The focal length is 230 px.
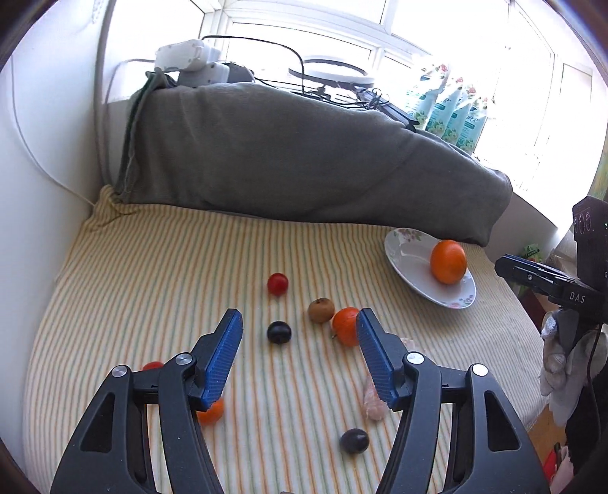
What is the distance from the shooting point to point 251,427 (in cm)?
14.8

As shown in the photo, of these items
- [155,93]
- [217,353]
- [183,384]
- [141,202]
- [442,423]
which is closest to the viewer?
[183,384]

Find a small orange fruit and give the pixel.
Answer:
[211, 412]

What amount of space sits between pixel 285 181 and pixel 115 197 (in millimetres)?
267

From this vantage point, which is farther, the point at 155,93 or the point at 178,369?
the point at 155,93

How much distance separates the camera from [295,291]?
0.273 m

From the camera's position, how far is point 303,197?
34.6 cm

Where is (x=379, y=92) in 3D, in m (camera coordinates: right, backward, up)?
(0.151, -0.350, 0.303)

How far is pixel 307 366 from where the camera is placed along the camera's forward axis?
0.205 m

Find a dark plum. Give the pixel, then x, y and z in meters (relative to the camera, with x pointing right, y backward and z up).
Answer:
[279,333], at (-0.019, -0.211, -0.076)

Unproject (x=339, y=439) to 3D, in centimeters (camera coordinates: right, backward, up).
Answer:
(3.4, -15.0, -16.0)

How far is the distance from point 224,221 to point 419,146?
12.92 inches

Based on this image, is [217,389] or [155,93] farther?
[155,93]

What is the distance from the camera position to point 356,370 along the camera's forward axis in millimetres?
209

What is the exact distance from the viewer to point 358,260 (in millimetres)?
335

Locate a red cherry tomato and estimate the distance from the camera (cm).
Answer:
(277, 284), 25.5 cm

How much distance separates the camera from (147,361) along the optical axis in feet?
0.541

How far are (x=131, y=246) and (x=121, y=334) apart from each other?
132mm

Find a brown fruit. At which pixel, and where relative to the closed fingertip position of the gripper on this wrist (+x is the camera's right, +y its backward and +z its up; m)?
[320, 311], offset (0.022, -0.104, -0.025)

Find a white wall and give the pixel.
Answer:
(57, 114)

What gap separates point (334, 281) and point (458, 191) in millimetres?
322

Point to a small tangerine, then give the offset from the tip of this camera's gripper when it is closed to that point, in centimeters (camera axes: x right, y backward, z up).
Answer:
(345, 326), offset (4.4, -8.4, -3.6)

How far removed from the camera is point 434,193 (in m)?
0.376
